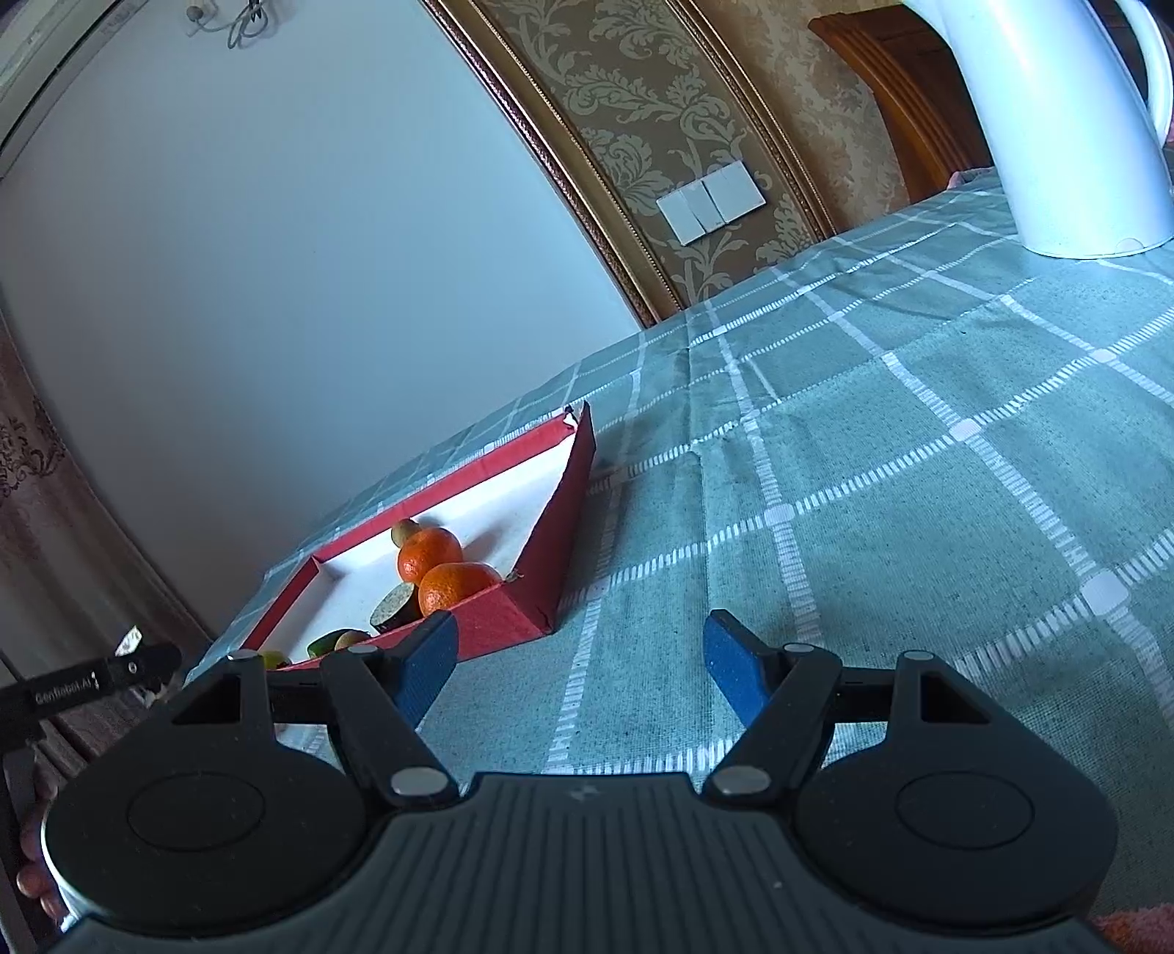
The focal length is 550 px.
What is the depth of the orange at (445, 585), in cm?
27.5
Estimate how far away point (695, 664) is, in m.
0.177
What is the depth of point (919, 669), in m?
0.076
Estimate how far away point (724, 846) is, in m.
0.046
